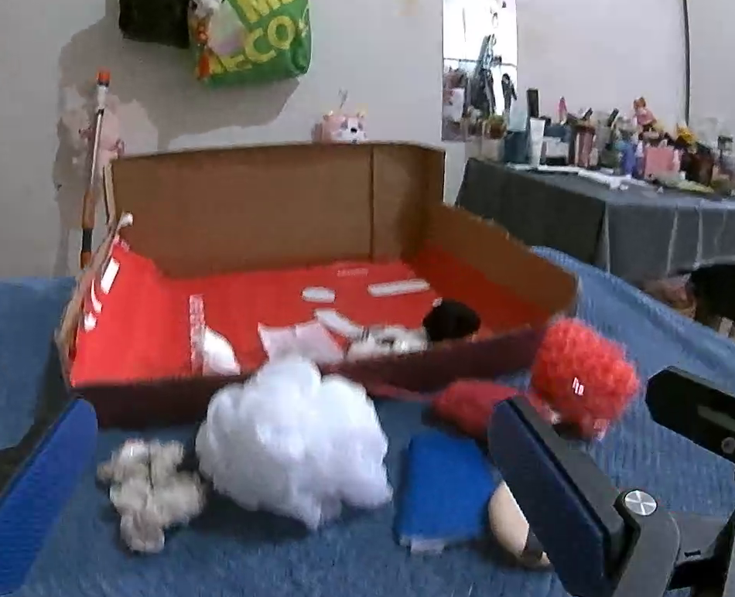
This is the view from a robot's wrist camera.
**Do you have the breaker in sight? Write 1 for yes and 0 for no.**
0

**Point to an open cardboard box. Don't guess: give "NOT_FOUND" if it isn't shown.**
(262,226)

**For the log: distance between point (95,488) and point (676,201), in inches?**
Approximately 51 inches.

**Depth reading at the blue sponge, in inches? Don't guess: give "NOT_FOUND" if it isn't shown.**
Approximately 9 inches.

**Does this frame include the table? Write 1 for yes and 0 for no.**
1

